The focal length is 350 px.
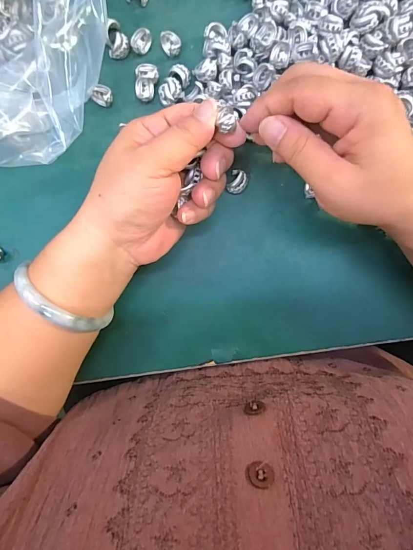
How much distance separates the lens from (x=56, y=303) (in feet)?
0.701

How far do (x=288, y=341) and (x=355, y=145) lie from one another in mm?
151

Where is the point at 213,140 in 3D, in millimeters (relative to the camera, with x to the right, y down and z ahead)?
(4, -84, 222)

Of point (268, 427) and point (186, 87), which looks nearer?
point (268, 427)

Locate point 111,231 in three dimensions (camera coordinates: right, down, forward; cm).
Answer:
(-5.6, -2.5, 20.6)

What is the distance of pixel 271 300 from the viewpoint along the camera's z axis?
0.276 meters

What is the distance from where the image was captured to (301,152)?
0.195 m

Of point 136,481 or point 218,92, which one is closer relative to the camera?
point 136,481

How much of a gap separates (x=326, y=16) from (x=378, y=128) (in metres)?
0.143

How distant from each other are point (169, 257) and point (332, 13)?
0.216 m

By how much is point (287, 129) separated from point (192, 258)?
0.392 ft

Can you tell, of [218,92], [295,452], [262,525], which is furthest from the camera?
[218,92]

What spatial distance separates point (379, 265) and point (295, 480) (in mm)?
169

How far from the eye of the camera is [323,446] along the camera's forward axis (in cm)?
18.8

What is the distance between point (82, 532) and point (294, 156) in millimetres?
215

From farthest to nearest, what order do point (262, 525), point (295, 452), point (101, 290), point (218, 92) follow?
point (218, 92) > point (101, 290) > point (295, 452) > point (262, 525)

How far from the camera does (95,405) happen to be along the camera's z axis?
26.8 centimetres

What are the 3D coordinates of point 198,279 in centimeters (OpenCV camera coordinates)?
(-0.6, 0.4, 27.8)

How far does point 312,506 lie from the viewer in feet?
0.557

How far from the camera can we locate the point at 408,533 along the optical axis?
15.1 cm

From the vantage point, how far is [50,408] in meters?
0.250

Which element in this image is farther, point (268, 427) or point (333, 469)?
point (268, 427)

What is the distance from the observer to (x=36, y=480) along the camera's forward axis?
200 millimetres
